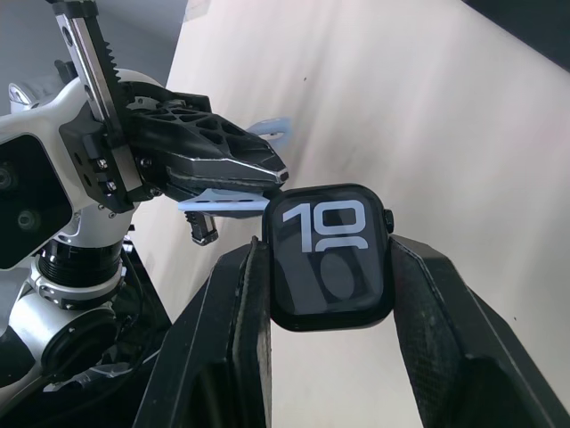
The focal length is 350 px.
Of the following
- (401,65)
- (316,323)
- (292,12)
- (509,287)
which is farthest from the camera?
(292,12)

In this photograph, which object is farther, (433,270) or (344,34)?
(344,34)

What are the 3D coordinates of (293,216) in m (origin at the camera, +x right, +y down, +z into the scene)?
(0.002, 0.001, 0.098)

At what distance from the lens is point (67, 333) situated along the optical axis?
10.05 inches

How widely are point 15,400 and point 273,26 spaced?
37.3 cm

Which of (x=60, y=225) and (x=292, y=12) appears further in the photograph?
(x=292, y=12)

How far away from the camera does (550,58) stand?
0.131 meters

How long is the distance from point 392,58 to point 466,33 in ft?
0.137

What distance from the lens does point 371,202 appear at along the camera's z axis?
97 millimetres

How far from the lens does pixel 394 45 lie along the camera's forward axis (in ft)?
0.644

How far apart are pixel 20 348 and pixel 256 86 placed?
0.285 meters

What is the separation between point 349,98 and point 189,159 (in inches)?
5.29

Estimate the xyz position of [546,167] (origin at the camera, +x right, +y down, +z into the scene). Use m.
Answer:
(0.093, -0.016, 0.125)

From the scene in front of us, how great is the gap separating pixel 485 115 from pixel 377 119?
61 mm

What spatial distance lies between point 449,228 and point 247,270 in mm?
105

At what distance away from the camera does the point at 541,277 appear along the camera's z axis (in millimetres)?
119

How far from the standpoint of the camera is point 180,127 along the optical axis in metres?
0.121

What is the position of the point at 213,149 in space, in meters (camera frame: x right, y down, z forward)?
(-0.024, -0.020, 0.112)

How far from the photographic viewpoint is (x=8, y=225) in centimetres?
12.7

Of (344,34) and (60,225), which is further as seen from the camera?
(344,34)

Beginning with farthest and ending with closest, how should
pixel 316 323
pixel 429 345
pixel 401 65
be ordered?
pixel 401 65, pixel 316 323, pixel 429 345

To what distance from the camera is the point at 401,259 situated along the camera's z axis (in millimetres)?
87

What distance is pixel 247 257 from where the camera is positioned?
86mm
